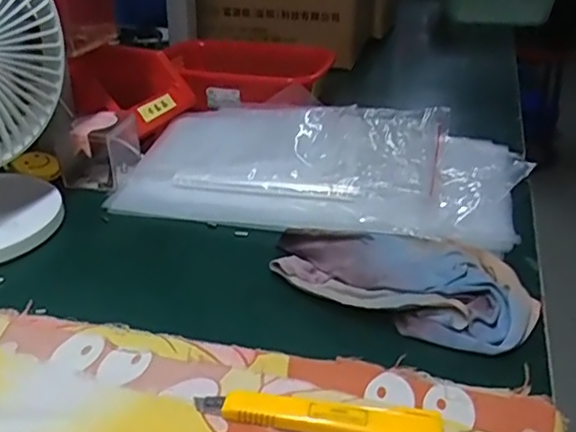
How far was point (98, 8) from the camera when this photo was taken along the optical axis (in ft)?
1.723

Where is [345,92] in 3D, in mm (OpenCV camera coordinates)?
(87, -187, 924)

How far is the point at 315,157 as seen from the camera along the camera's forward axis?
535 millimetres

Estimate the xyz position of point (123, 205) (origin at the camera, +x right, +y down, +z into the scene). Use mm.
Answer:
(-143, -9, 530)

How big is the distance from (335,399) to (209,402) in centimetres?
6.9

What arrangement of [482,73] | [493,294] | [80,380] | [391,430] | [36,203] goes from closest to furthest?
[391,430] → [80,380] → [493,294] → [36,203] → [482,73]

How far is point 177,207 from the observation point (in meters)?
0.533

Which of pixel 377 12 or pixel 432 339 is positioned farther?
pixel 377 12

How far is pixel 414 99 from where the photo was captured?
0.939m

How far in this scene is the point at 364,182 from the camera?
525 millimetres

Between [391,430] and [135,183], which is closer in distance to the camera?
[391,430]

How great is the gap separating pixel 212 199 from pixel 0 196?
0.174 meters

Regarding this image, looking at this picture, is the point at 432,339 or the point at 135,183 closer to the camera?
the point at 432,339

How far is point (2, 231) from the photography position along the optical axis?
0.465 meters

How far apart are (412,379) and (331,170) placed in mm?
227

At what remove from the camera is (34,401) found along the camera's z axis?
33.3cm

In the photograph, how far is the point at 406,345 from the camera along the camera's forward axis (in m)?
0.381

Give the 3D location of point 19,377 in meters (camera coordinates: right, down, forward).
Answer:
(-0.153, 0.092, 0.348)

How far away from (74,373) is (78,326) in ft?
0.133

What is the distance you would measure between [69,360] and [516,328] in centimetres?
27.1

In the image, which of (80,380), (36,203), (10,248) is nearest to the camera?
(80,380)

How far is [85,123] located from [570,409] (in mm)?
1375

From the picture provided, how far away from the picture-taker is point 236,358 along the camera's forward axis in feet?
1.191
